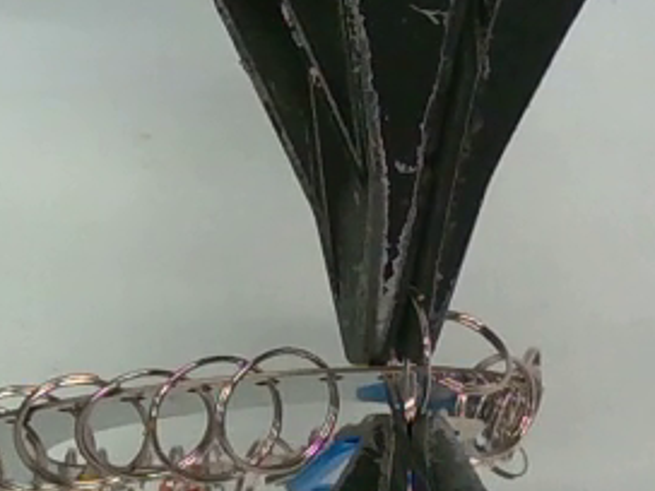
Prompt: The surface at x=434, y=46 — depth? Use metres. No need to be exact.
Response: 0.13 metres.

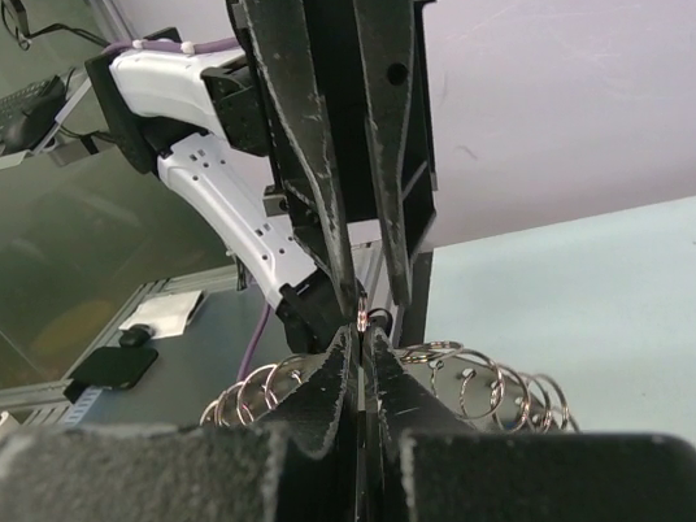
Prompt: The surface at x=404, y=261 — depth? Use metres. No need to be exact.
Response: 0.16 metres.

